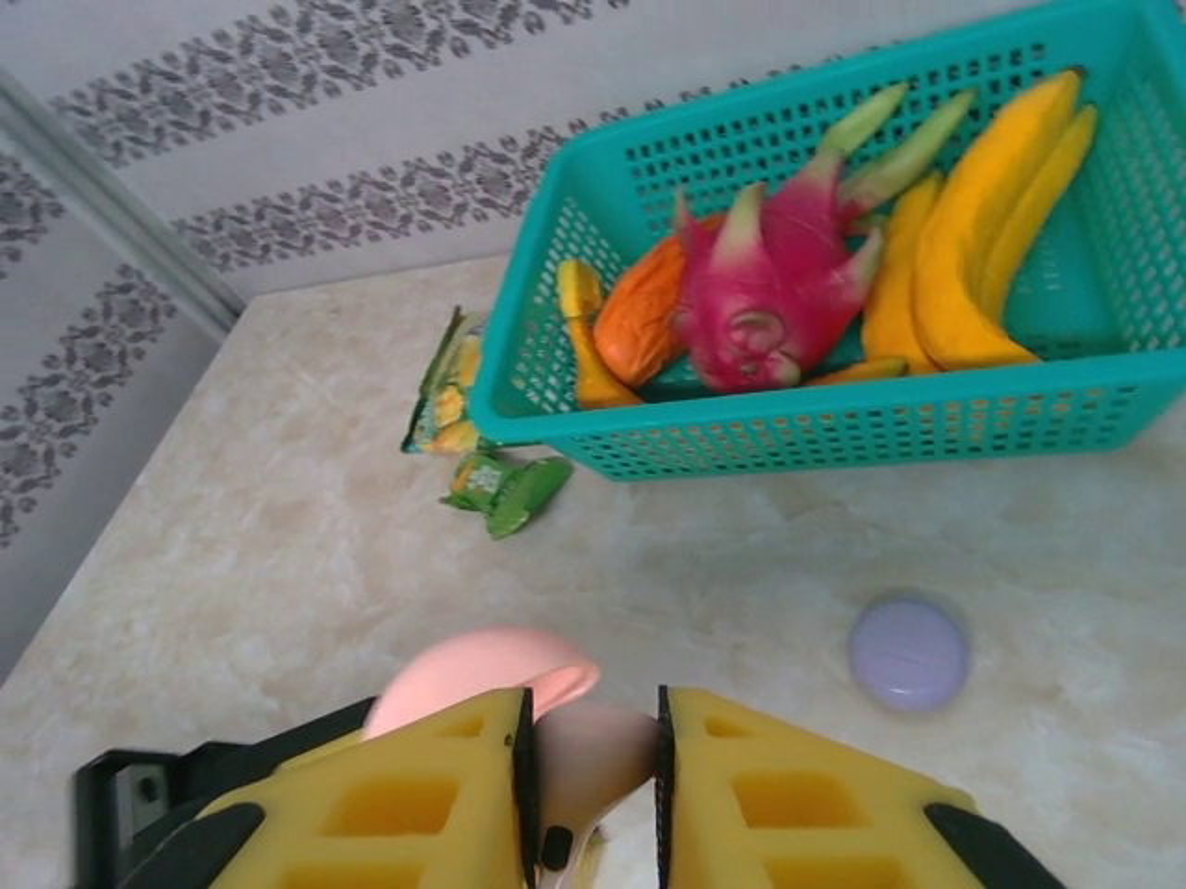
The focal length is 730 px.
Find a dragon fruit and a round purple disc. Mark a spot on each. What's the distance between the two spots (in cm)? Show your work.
Dragon fruit: at (771, 286), depth: about 37.1 cm
Round purple disc: at (908, 649), depth: about 31.6 cm
Gap in the image plane: about 17.7 cm
Depth gap = 37.1 - 31.6 = 5.5 cm
Distance = sqrt(gap in the image plane^2 + depth gap^2) = sqrt(17.7^2 + 5.5^2) = 18.5 cm
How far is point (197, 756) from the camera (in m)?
0.178
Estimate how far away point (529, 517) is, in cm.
46.7
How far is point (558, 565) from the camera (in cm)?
43.8
